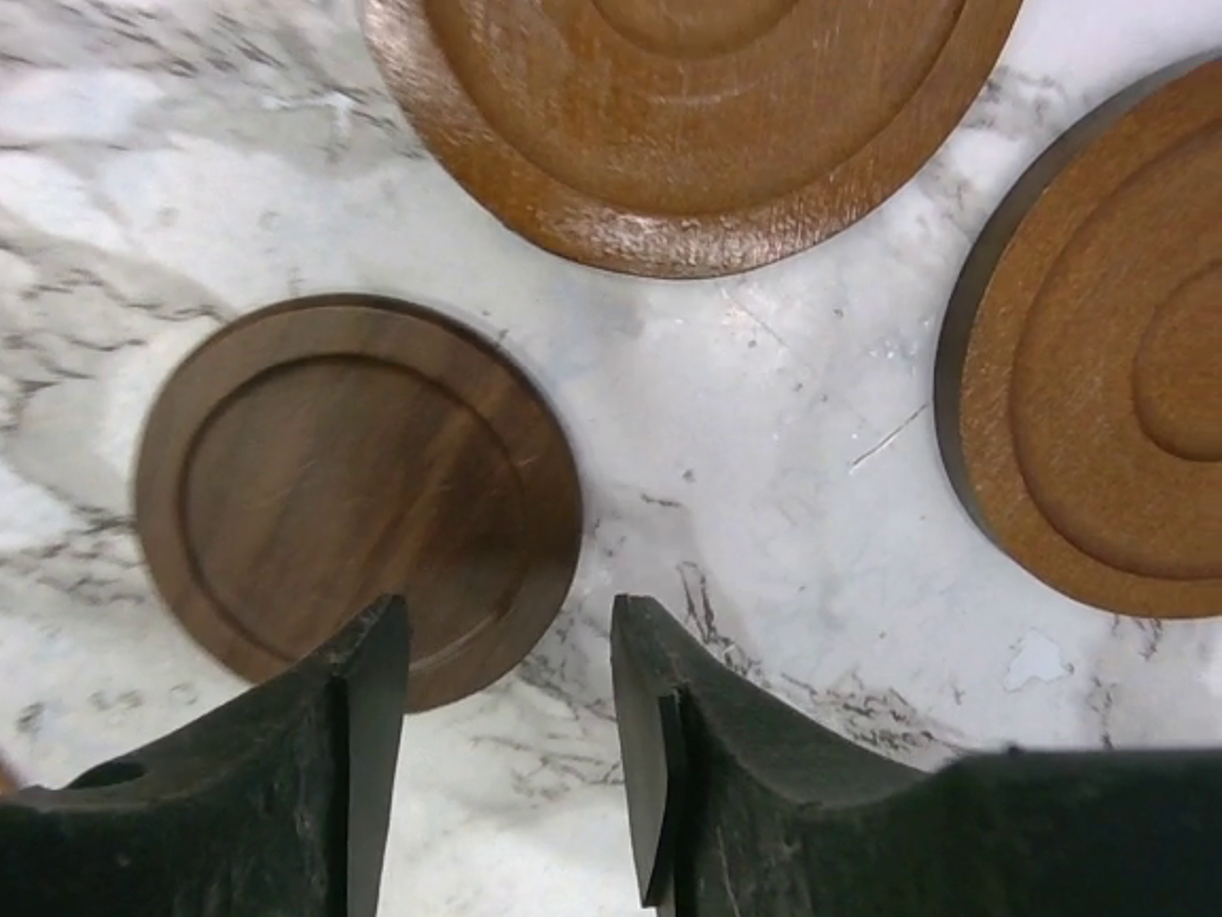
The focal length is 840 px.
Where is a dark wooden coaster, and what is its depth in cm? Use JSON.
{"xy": [1079, 365], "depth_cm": 15.6}
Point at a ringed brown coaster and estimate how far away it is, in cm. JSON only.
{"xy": [344, 454], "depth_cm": 16.2}
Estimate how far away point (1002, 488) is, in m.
0.162
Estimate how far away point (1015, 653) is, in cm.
18.9
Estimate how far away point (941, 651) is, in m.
0.188
